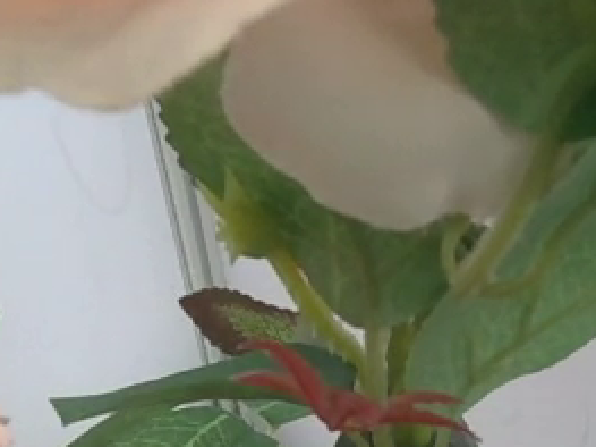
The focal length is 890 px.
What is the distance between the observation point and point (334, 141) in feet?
0.293

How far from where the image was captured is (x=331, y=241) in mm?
106

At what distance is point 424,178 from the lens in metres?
0.091

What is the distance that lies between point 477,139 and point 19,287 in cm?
75.3

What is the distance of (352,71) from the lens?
85mm

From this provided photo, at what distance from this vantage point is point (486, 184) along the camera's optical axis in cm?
9.3

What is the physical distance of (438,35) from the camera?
0.084 meters

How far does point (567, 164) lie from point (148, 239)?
766 mm

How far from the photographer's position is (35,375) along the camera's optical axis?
82.8cm

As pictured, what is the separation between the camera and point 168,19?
7.0 centimetres

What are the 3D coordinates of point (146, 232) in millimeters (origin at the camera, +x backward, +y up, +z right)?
(-838, -10, -136)

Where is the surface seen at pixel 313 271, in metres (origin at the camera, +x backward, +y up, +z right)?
(-0.111, -0.006, 0.002)

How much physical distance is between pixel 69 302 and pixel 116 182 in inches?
4.61

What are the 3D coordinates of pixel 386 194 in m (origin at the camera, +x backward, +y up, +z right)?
(-0.092, 0.003, 0.009)

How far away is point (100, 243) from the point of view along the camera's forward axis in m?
0.818
